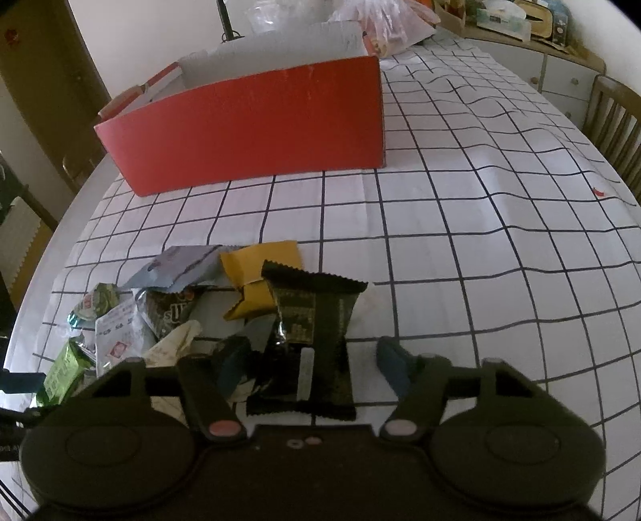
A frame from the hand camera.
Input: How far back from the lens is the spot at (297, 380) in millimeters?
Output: 127
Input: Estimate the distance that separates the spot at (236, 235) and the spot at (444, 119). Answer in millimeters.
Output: 266
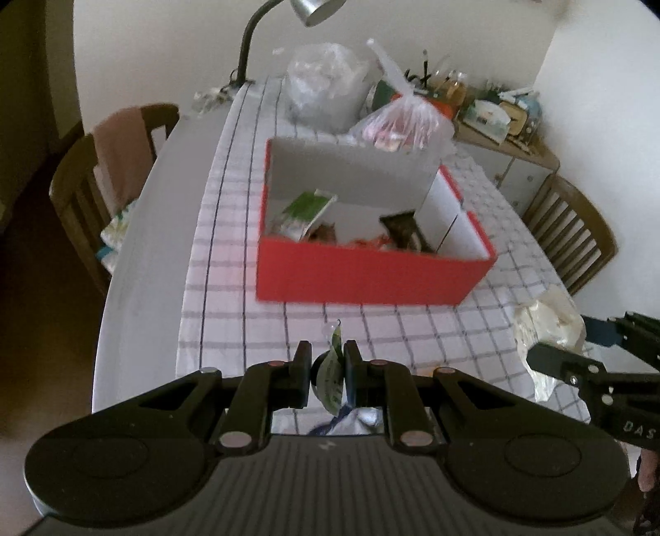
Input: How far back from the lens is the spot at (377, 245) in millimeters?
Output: 419
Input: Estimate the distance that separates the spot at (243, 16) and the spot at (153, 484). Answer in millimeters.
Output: 1072
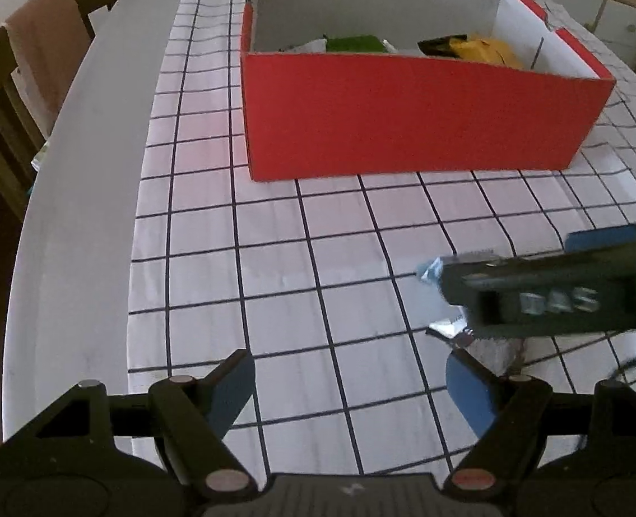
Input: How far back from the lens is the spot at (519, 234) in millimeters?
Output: 284
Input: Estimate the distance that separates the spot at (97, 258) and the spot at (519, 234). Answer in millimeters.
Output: 303
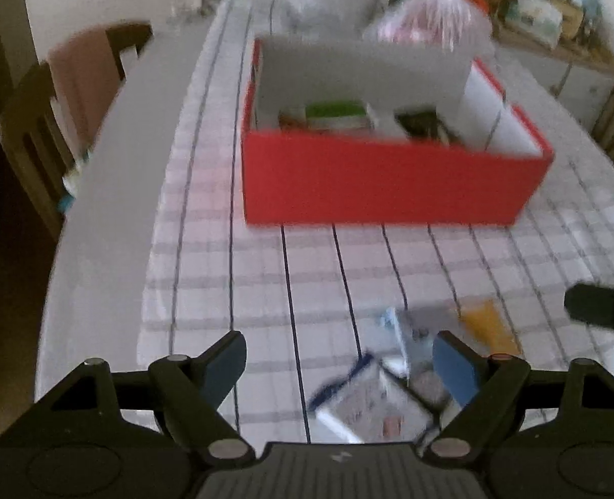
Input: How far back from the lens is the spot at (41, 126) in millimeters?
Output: 566
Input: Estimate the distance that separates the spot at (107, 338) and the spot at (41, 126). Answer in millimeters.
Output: 552
